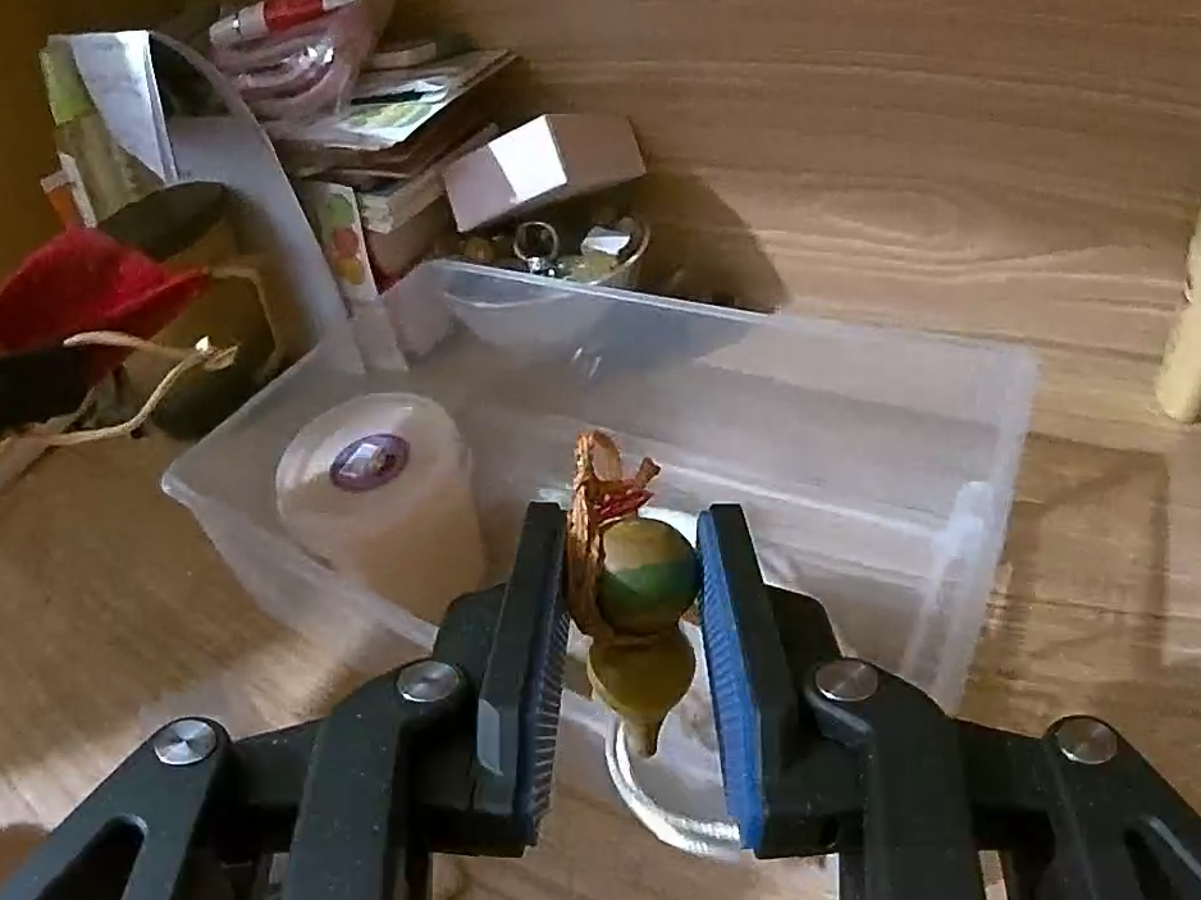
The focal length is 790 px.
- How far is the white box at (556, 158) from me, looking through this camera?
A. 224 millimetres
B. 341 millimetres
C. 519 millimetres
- B
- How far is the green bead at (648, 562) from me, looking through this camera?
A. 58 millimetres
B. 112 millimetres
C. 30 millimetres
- B
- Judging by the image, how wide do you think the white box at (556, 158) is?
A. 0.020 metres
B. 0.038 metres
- B
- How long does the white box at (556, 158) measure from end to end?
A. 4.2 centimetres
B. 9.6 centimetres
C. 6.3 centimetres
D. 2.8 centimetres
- B
